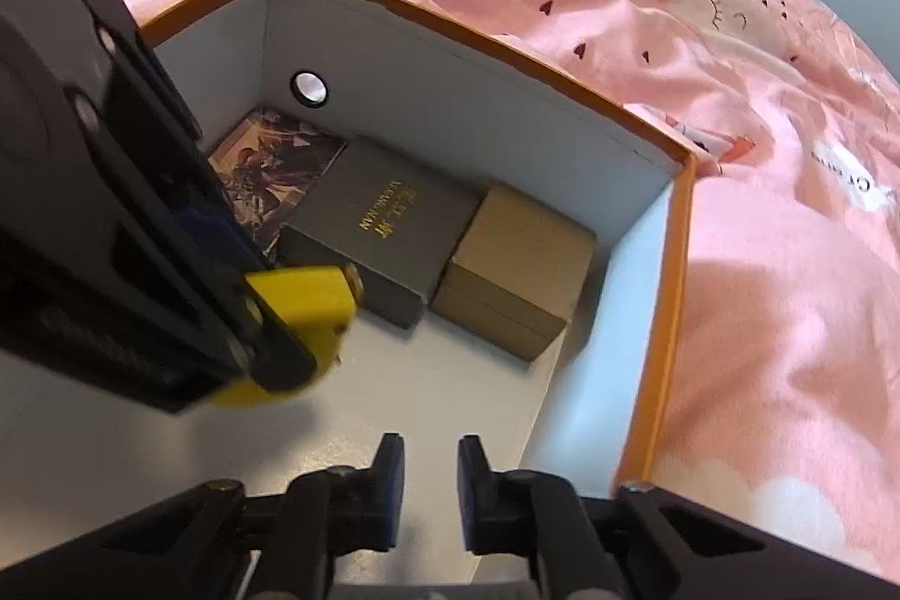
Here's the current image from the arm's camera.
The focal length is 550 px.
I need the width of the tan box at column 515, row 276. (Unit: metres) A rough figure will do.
0.06m.
